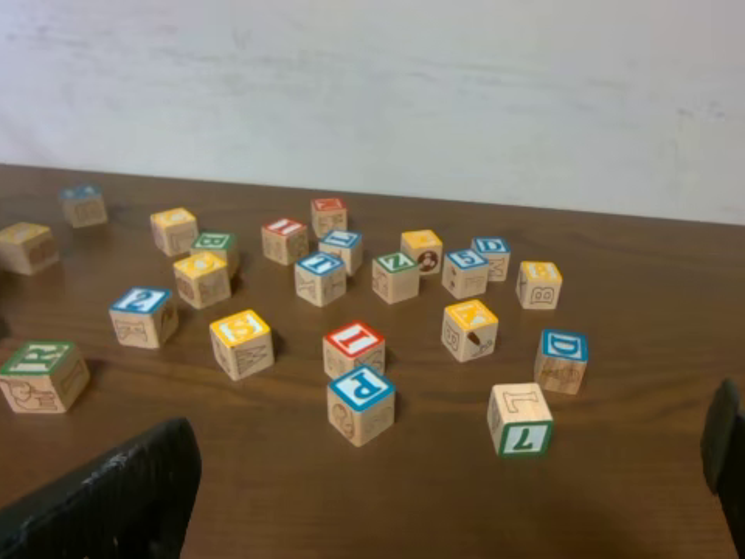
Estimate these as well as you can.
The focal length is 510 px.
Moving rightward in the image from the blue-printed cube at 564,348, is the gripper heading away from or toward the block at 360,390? Away from
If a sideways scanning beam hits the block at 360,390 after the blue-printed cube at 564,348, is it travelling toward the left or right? Left
